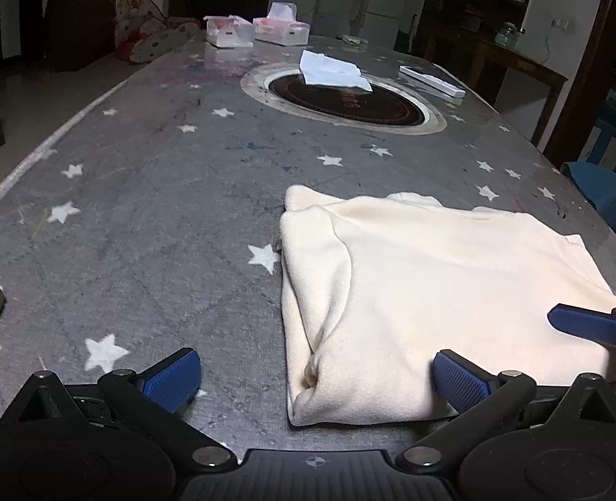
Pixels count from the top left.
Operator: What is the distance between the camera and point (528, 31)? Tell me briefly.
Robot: 2.123m.
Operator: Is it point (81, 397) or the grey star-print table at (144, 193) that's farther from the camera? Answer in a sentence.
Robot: The grey star-print table at (144, 193) is farther.
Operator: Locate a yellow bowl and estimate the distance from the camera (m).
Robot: There isn't a yellow bowl in this view.
